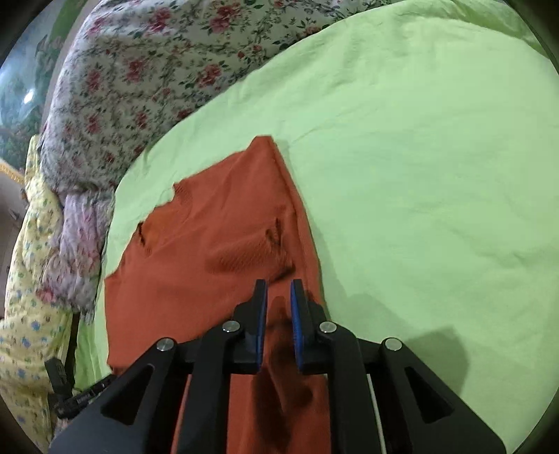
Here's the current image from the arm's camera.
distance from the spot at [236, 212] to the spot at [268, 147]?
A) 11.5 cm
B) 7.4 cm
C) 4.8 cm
B
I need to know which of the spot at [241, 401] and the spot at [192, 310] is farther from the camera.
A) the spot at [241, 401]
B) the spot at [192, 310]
B
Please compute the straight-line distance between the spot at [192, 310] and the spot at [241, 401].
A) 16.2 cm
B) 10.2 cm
B
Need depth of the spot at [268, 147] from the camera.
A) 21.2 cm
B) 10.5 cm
A
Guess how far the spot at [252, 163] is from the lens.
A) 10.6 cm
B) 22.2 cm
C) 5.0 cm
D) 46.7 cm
B
